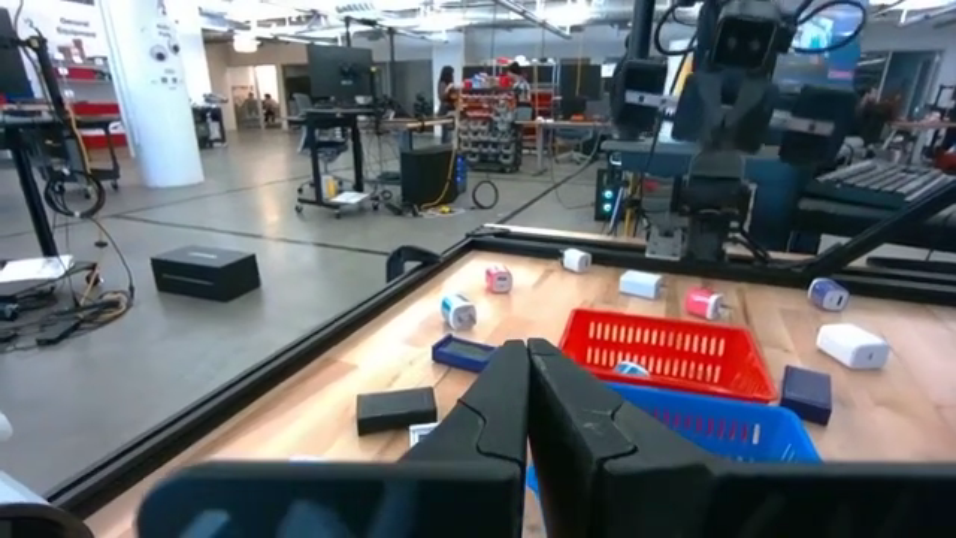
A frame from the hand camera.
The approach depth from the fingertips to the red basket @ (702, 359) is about 28.5 centimeters.
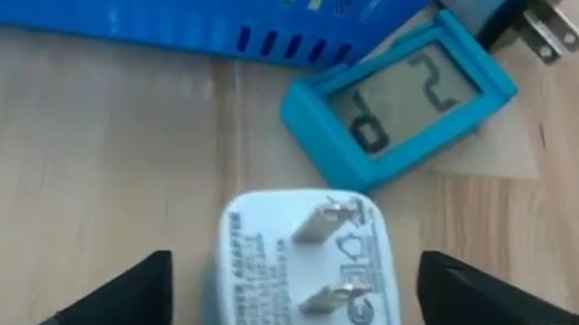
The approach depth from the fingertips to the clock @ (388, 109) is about 4.2 centimeters.
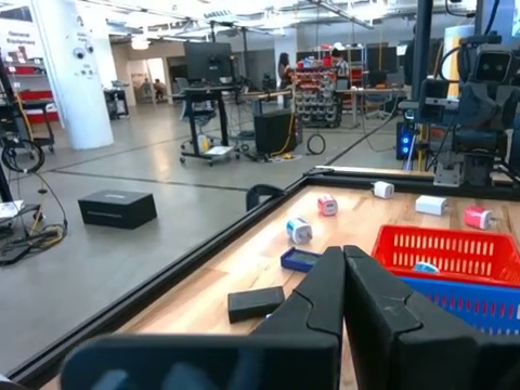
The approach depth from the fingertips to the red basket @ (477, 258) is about 28.4 centimeters.
